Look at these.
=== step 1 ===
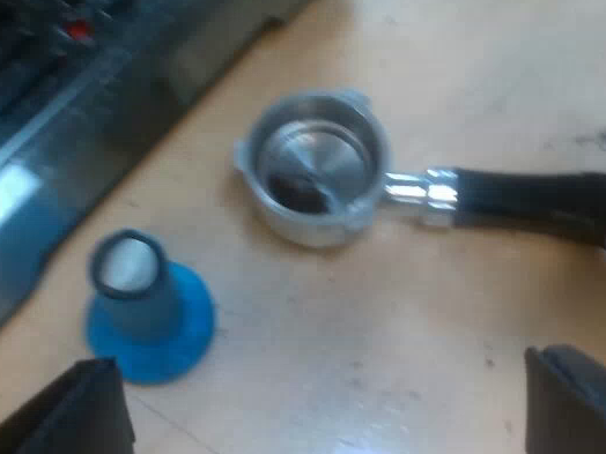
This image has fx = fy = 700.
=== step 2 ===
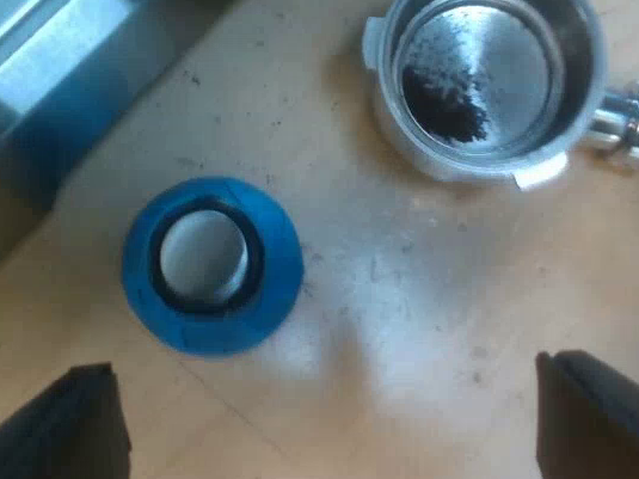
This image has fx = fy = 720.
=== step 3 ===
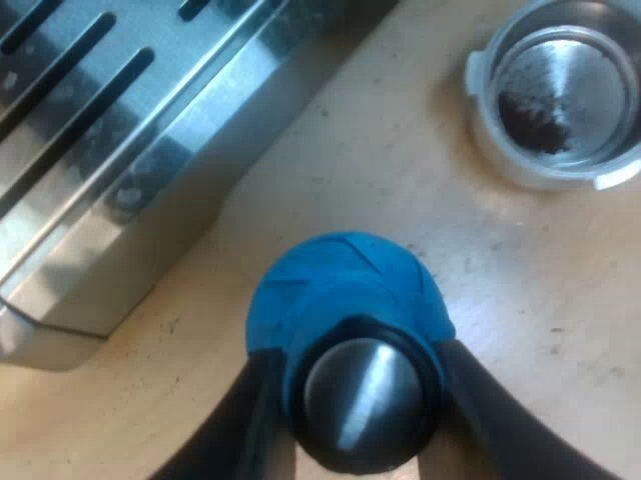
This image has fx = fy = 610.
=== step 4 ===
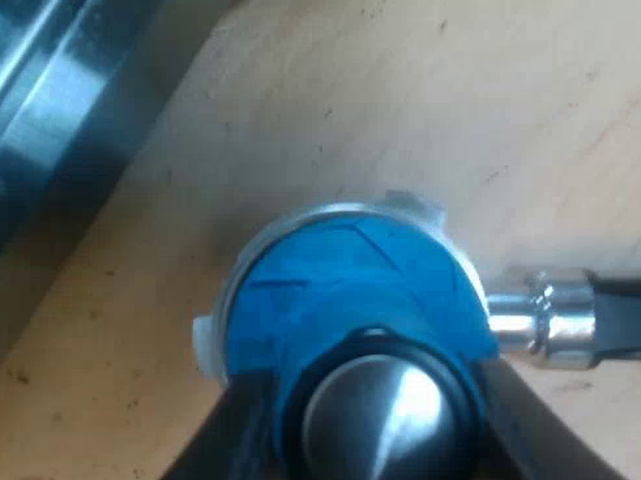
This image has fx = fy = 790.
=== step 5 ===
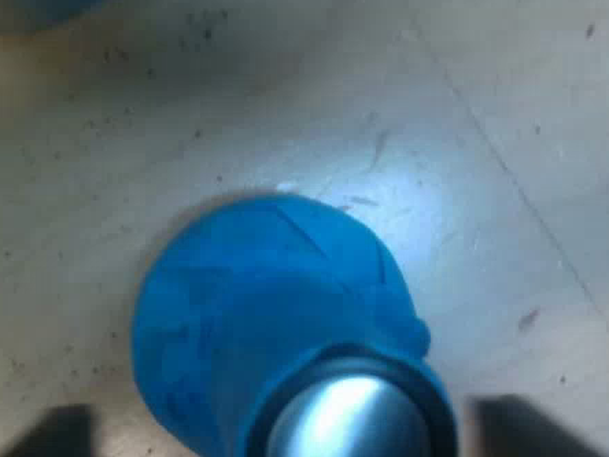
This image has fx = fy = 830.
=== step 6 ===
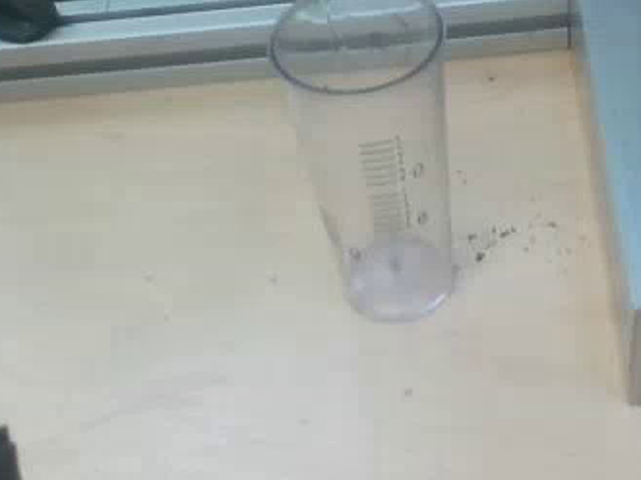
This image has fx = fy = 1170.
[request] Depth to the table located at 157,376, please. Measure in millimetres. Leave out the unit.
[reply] 411
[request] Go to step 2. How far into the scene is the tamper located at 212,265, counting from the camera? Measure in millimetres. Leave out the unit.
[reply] 143
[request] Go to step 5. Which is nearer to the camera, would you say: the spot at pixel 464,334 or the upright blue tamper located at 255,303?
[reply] upright blue tamper located at 255,303
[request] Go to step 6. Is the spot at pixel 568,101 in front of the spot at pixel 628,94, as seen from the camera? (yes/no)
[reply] no
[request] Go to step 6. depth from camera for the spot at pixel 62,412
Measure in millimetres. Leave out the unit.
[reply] 407
